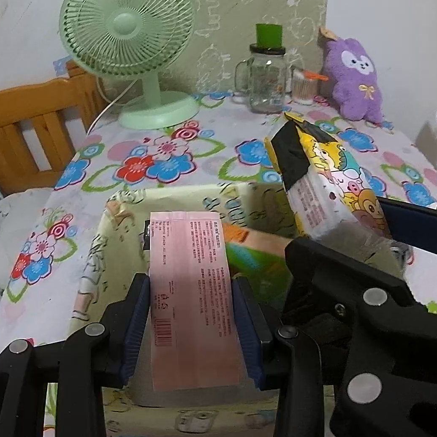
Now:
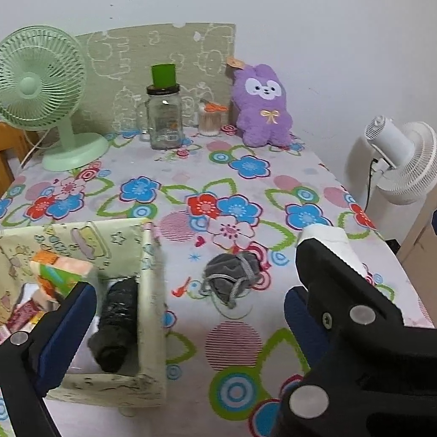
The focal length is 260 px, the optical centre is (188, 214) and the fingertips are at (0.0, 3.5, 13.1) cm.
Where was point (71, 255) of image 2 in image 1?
[248, 225]
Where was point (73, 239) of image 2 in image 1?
[261, 204]
